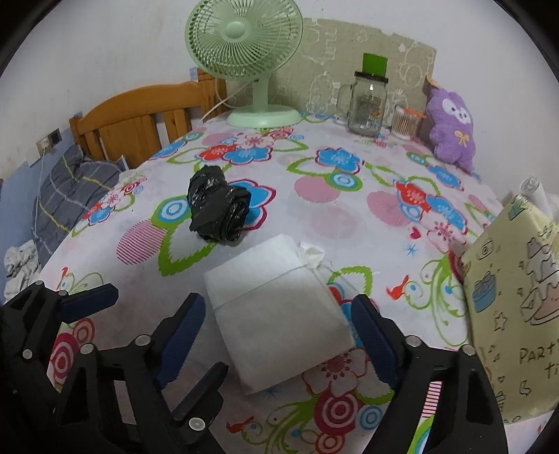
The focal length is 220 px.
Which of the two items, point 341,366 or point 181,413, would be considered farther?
point 341,366

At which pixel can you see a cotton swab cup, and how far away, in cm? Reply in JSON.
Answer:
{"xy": [405, 122], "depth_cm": 38.3}

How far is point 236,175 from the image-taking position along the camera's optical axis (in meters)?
0.262

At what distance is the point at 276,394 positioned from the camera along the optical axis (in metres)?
0.102

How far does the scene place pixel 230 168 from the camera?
0.896ft

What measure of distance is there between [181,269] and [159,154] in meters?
0.277

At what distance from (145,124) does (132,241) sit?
67.3 centimetres

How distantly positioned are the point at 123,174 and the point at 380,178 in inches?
26.42

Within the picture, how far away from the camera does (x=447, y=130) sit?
0.320m

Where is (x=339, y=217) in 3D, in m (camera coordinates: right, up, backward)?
(0.061, 0.022, -0.207)

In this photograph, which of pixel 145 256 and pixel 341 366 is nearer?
pixel 341 366

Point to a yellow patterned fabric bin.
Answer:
(516, 314)

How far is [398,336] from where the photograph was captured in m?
0.071

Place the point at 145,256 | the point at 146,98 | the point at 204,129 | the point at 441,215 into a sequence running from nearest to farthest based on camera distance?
the point at 145,256 → the point at 441,215 → the point at 204,129 → the point at 146,98

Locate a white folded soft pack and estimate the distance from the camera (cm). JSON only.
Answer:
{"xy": [279, 314], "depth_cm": 11.6}

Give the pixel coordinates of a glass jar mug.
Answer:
(367,104)

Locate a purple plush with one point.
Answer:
[452, 129]

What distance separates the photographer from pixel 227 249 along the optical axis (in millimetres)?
178

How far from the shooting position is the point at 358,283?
0.155 m

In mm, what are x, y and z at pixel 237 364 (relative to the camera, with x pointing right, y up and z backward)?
(-23, -71, -107)

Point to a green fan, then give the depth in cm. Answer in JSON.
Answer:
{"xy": [252, 70], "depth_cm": 29.8}

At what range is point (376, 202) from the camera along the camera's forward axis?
0.227 meters

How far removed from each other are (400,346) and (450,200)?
29.4 cm
